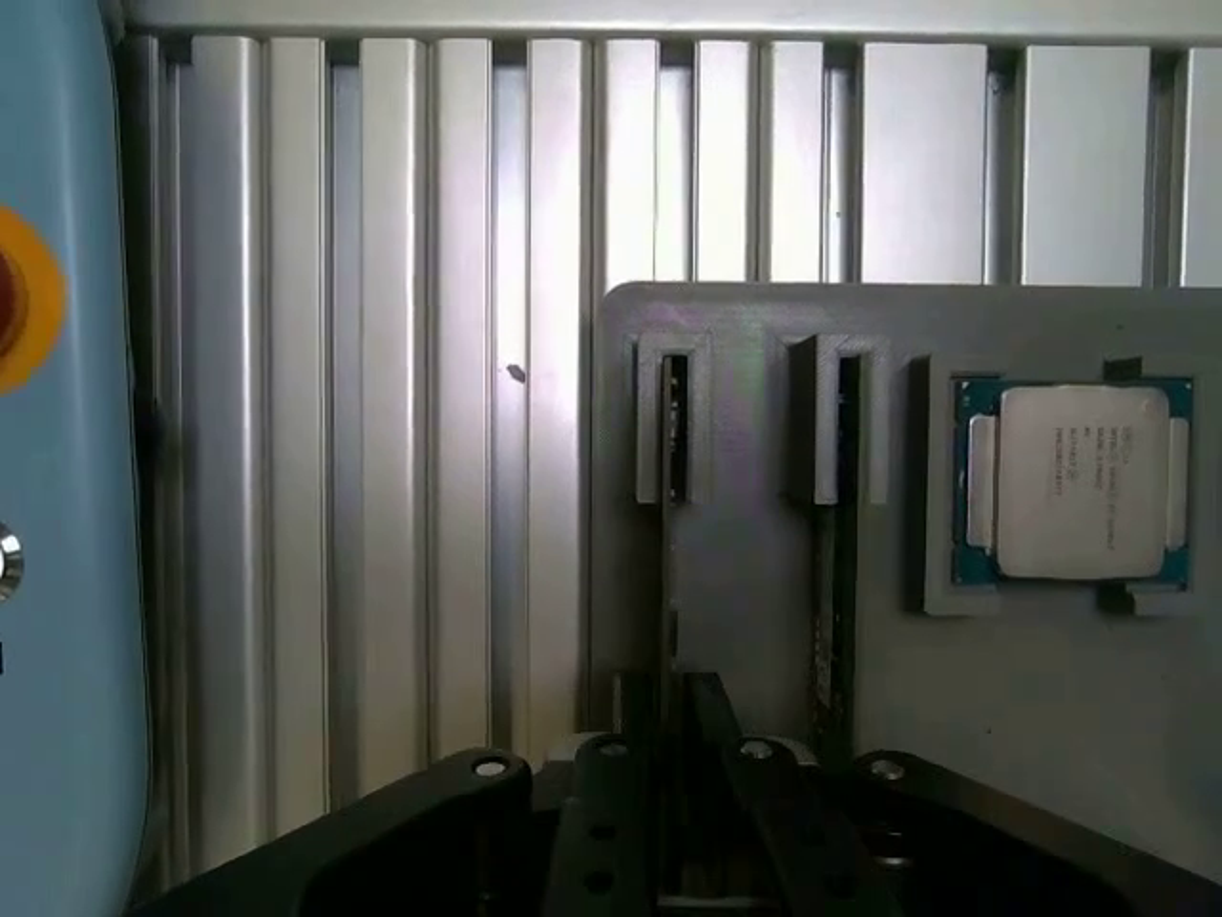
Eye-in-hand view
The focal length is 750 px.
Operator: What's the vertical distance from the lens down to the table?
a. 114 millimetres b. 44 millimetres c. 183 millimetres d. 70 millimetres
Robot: c
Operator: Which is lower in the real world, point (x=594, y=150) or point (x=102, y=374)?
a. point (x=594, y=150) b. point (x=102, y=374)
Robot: a
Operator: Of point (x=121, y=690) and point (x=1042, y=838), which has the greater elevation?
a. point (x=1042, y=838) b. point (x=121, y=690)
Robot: a
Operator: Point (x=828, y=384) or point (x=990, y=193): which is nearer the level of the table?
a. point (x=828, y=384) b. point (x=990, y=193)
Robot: b
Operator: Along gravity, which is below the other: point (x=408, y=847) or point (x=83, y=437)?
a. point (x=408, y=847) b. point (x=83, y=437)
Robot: b
